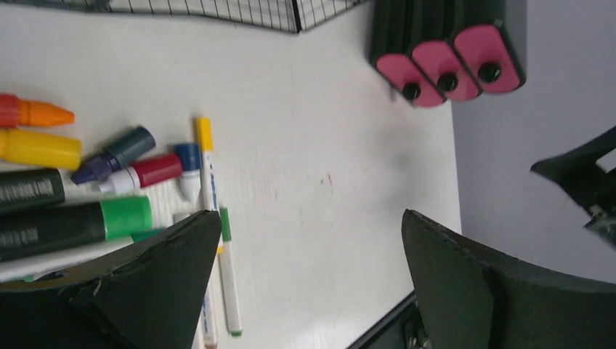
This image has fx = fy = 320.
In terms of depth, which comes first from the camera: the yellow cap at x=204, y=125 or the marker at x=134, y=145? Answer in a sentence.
Of the yellow cap at x=204, y=125 and the marker at x=134, y=145, the camera is closer to the marker.
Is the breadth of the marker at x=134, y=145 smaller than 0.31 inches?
no
